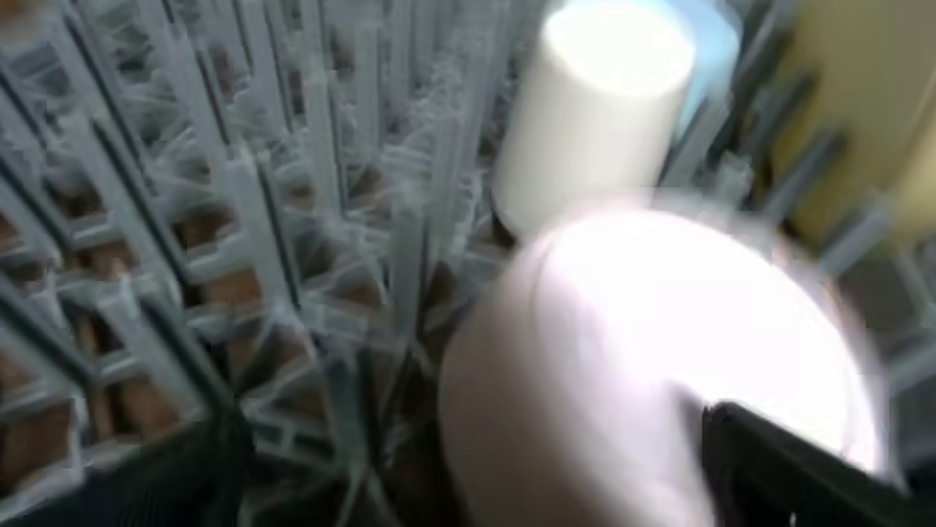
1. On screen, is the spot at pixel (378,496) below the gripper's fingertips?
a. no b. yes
b
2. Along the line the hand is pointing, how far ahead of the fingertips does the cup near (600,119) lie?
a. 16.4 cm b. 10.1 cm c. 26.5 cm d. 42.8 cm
b
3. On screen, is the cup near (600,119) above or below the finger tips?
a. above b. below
a
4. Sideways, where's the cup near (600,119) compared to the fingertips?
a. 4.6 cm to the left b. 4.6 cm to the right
b
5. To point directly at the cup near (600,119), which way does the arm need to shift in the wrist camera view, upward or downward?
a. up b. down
a
